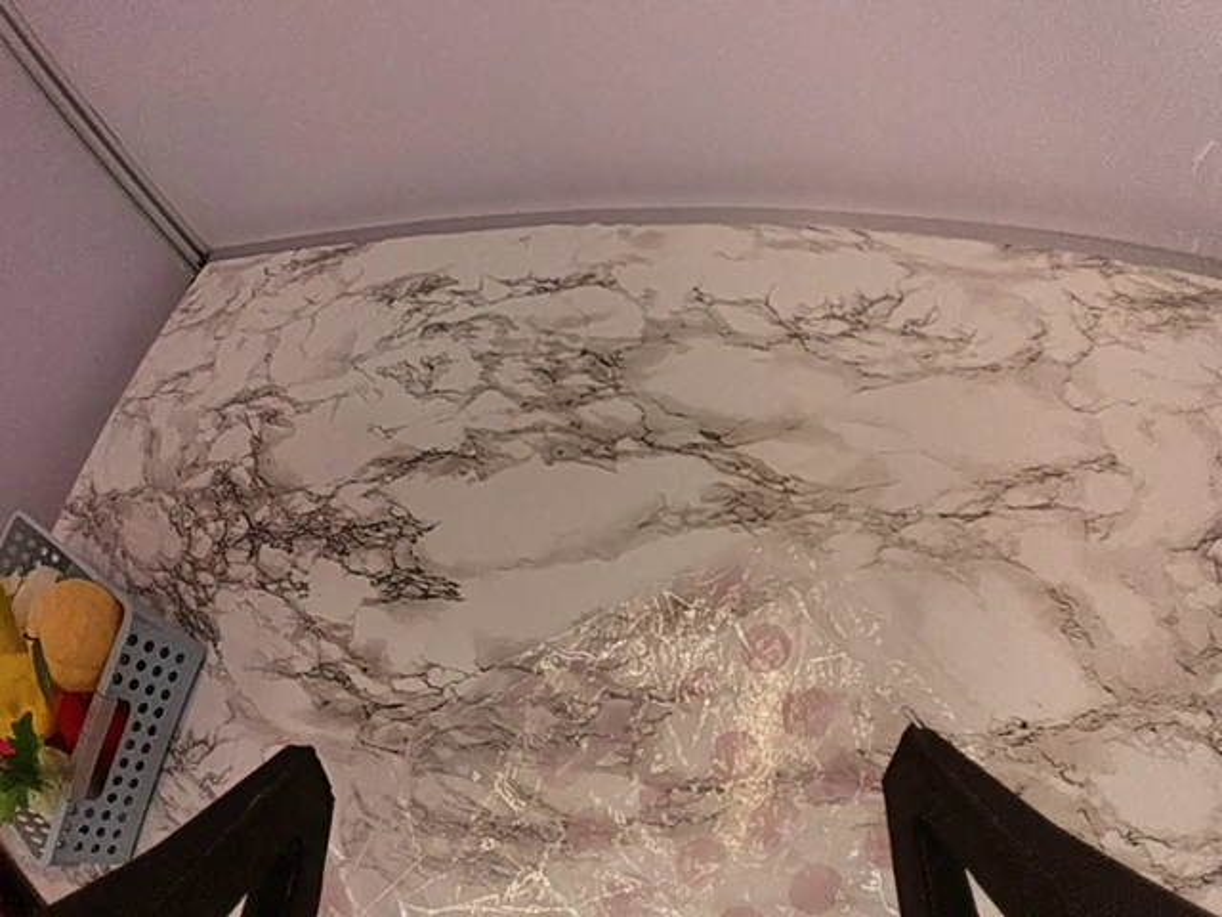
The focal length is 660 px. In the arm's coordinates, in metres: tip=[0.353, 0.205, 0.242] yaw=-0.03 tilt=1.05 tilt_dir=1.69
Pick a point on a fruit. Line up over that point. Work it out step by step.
Fruit: at (79, 616)
Where the gripper would land: (726, 810)
Error right in the picture: about -0.372 m
Error up in the picture: about 0.078 m
Picture right, in the arm's axes = (cos(yaw), sin(yaw)) = (cos(-0.03), sin(-0.03)) = (1.000, -0.030)
Picture up, in the arm's axes = (-sin(yaw), cos(yaw)) = (0.030, 1.000)
Move = error right * picture right + error up * picture up = -0.372 * (1.000, -0.030) + 0.078 * (0.030, 1.000) = (-0.370, 0.089) m
New position = tip + move = (0.353, 0.205) + (-0.370, 0.089) = (-0.017, 0.294) m
Distance to move = sqrt((-0.370)^2 + 0.089^2) = 0.381 m
Lined up before moving (within 0.02 m)? 0.381 >= 0.02, so no
